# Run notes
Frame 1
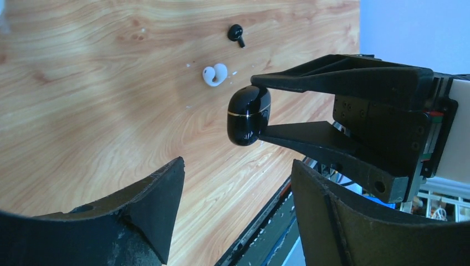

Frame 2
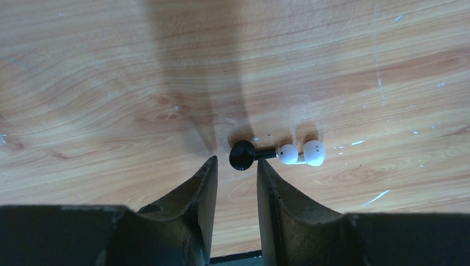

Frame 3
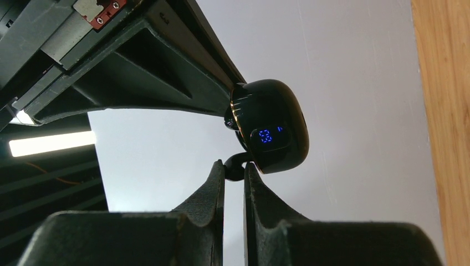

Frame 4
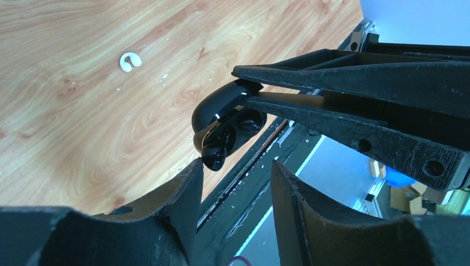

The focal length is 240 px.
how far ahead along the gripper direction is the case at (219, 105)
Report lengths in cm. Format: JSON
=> {"estimate_cm": 1.9}
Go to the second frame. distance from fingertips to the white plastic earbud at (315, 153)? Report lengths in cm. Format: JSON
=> {"estimate_cm": 4.8}
